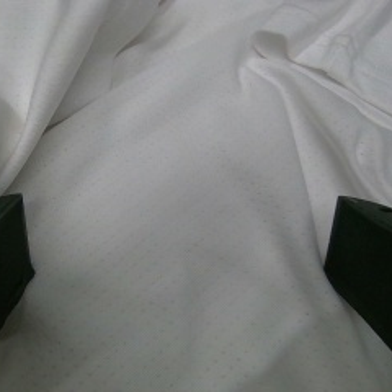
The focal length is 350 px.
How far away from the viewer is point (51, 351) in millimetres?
86

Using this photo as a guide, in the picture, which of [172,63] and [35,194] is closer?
[35,194]

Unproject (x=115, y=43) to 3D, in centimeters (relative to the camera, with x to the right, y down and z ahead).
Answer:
(-3.4, -6.3, 14.3)

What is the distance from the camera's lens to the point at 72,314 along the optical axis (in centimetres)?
9.2

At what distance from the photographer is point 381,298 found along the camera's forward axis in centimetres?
8.3

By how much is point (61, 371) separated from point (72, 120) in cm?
8.2

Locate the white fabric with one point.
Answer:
(175, 245)

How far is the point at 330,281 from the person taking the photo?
97 millimetres

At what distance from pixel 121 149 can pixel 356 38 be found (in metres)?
0.115

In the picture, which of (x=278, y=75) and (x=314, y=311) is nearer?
(x=314, y=311)

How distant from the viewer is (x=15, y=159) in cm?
10.7

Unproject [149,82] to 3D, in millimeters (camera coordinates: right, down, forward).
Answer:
(-18, -44, 136)

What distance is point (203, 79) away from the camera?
0.467ft

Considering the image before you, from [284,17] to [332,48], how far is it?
0.025 metres

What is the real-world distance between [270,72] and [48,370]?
0.429 ft

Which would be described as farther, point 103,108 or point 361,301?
point 103,108

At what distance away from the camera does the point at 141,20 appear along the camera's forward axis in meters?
0.151

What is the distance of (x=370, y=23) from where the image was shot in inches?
6.64
